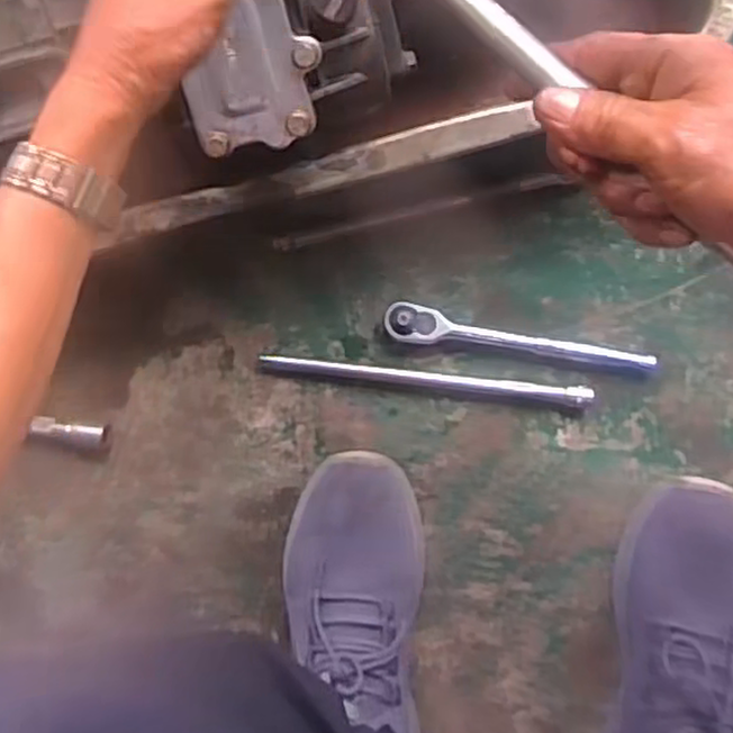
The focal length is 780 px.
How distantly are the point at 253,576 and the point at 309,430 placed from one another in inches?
4.89

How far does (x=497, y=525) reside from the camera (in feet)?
2.089

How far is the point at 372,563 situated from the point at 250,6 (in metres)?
0.390

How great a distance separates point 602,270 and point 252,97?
302mm

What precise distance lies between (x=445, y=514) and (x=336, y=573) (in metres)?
0.098

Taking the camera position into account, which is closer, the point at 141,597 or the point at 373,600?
the point at 373,600

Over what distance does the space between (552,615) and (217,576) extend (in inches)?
10.06

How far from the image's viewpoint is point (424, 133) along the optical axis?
0.499 meters

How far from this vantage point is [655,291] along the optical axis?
0.606 metres

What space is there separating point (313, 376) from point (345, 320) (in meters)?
0.051

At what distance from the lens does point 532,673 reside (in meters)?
0.649

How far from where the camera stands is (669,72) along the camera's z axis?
28.0 centimetres

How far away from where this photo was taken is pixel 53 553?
2.232 ft

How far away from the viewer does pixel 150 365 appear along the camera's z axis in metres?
0.647

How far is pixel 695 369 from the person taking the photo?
0.610 metres

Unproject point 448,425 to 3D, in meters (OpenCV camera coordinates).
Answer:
(0.059, 0.040, 0.629)

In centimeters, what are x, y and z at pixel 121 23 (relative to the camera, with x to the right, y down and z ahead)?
(-10.3, -14.3, 29.9)

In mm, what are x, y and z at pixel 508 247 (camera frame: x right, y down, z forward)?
(108, -95, 609)

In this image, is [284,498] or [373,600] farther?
[284,498]

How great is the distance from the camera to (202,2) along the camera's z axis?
0.302m
